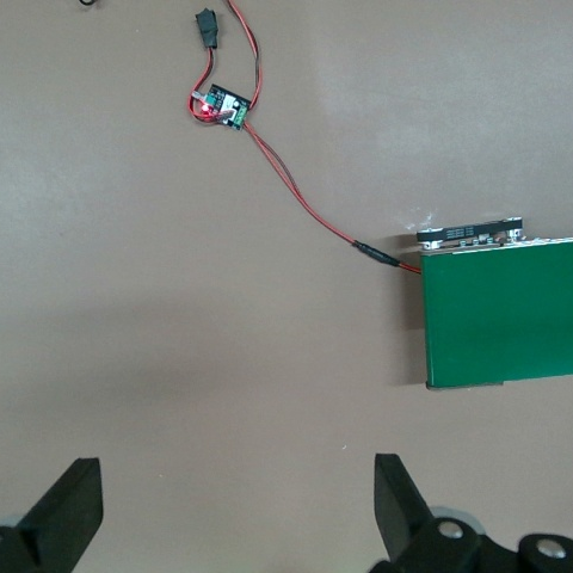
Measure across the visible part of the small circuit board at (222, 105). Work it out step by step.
True span ≈ 5.0 cm
Endpoints: (205, 98), (245, 116)
Span in the image = √((245 - 205)² + (116 - 98)²) = 44 px
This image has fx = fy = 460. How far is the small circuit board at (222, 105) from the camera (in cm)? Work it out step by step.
Distance from the camera = focal length · true span / span in the image = 460 · 5.0 / 44 = 52.3 cm
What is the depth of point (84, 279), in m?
0.579
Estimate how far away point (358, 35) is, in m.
0.516
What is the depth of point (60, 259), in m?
0.575
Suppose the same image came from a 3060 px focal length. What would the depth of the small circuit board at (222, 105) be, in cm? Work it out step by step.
Distance from the camera = focal length · true span / span in the image = 3060 · 5.0 / 44 = 347.7 cm
